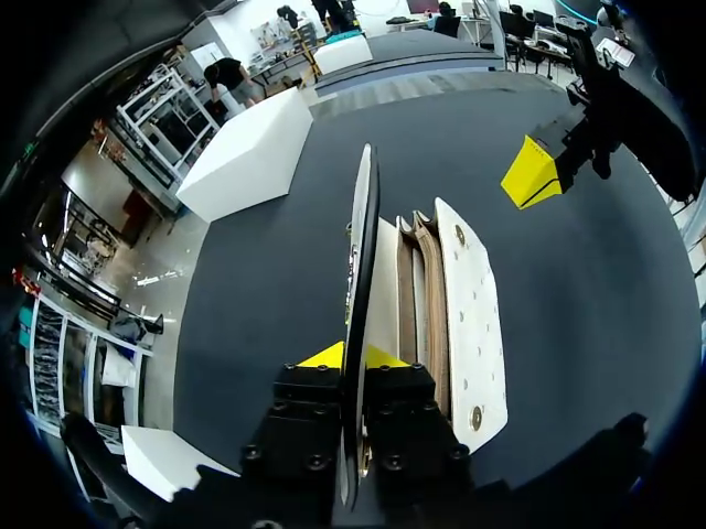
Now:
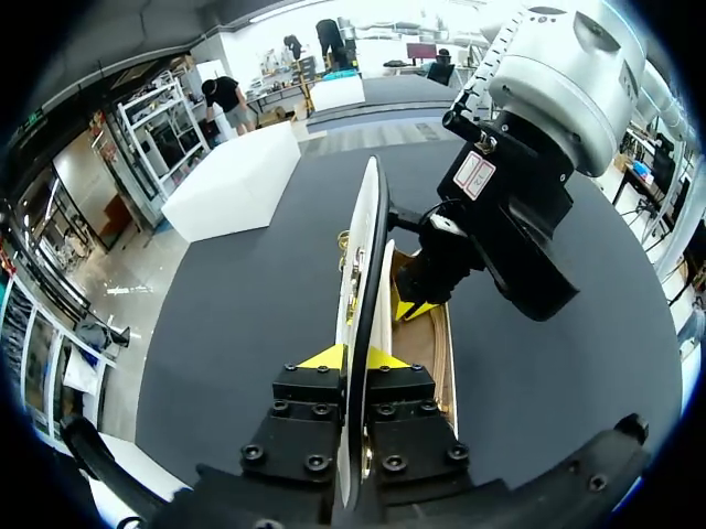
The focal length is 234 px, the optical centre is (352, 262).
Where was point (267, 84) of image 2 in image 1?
[269, 56]
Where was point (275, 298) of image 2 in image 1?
[300, 267]
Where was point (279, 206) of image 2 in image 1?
[297, 172]
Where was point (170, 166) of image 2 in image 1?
[182, 152]
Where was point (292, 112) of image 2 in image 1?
[300, 80]
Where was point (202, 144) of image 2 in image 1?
[211, 125]
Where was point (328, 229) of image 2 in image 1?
[349, 191]
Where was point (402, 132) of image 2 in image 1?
[415, 86]
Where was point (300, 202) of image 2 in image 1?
[318, 166]
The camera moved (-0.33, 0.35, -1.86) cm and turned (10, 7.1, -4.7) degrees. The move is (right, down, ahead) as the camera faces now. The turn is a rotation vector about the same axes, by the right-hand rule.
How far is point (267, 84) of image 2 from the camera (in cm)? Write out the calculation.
Same point in image 1: (269, 56)
Lens distortion: too large to triangulate
Depth by eye ≈ 385.4 cm
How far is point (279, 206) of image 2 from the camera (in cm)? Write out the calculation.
Same point in image 1: (297, 172)
Lens distortion: too large to triangulate
Depth by eye ≈ 57.1 cm
